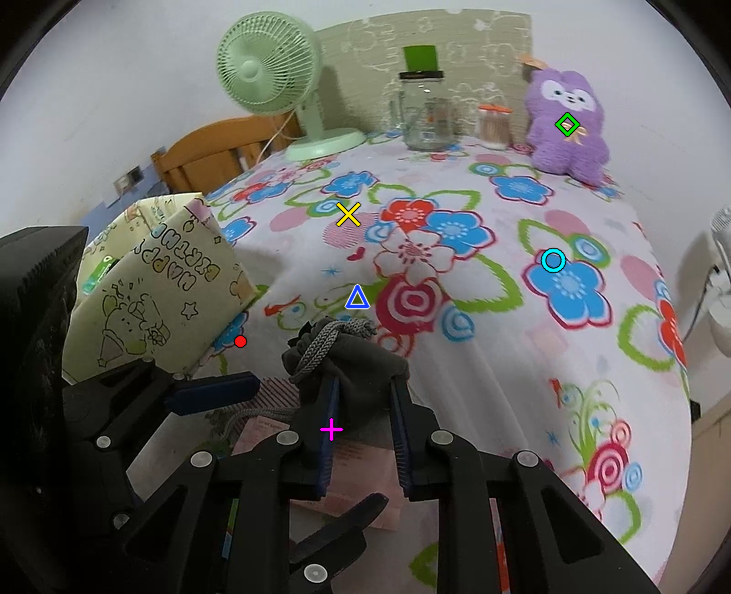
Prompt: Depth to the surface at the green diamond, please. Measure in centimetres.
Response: 25.0

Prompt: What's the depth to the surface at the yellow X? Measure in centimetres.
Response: 28.6

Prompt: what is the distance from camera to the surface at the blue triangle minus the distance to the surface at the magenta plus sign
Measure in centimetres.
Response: 11.6

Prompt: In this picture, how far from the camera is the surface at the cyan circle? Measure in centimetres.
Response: 19.2

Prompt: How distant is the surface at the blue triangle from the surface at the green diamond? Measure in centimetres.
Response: 39.2

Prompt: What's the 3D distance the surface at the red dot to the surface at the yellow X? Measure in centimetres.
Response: 17.3

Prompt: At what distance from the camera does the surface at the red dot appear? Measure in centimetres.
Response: 19.4

